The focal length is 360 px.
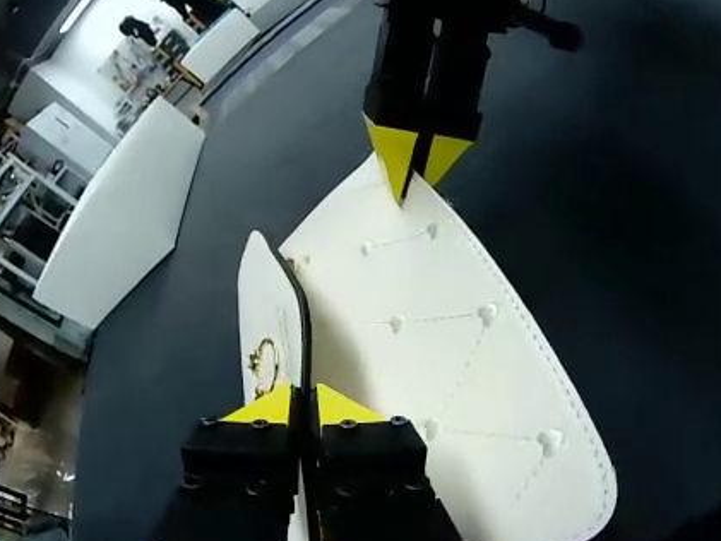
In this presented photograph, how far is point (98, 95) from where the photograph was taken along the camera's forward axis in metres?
3.815

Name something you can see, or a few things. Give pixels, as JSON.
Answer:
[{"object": "bag", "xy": [475, 367]}]

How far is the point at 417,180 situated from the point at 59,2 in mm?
5516

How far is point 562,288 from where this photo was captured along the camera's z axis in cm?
16.0

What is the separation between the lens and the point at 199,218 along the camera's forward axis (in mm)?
474

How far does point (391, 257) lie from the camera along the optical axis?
167 mm

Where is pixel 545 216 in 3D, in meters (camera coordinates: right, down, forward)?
(0.105, -0.029, 0.183)

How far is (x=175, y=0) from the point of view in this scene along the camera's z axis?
2813mm

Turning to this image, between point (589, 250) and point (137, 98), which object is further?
point (137, 98)

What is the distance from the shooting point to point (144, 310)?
1.441 ft

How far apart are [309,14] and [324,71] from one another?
1.952 ft

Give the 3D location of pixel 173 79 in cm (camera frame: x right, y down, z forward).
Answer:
(-242.3, -260.0, 391.8)

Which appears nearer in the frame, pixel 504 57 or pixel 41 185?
pixel 504 57

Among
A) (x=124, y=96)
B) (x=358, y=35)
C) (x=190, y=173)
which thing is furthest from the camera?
(x=124, y=96)

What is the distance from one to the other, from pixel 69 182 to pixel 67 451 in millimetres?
2984

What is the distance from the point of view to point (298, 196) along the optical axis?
34.2cm

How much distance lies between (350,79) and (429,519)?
46.4cm

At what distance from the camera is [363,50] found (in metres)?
0.447
